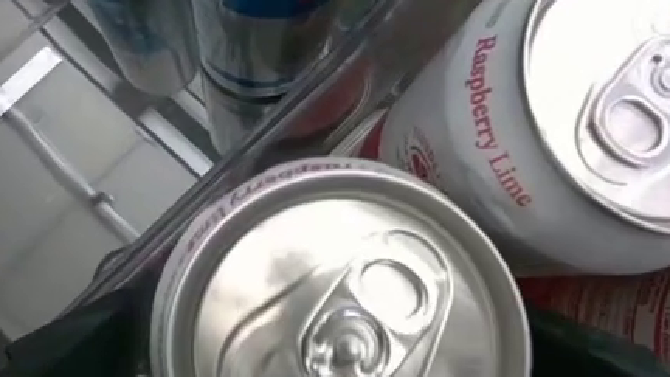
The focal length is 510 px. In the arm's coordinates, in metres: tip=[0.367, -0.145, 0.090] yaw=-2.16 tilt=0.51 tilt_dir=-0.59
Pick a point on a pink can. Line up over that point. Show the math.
Pink can: at (343, 329)
Spot straight below the gripper: (311, 303)
Offset right in the picture: about 0.002 m
Offset up in the picture: about -0.002 m
Picture right, in the arm's axes = (cos(yaw), sin(yaw)) = (cos(-2.16), sin(-2.16)) = (-0.556, -0.831)
Picture up, in the arm's axes = (-sin(yaw), cos(yaw)) = (0.831, -0.556)
Move = offset right * picture right + offset up * picture up = 0.002 * (-0.556, -0.831) + (-0.002) * (0.831, -0.556) = (-0.003, -0.001) m
Target = tip + move = (0.367, -0.145) + (-0.003, -0.001) = (0.364, -0.146) m
Distance to move = sqrt((-0.003)^2 + (-0.001)^2) = 0.003 m
Lined up already (within 0.02 m)? 0.003 < 0.02, so yes
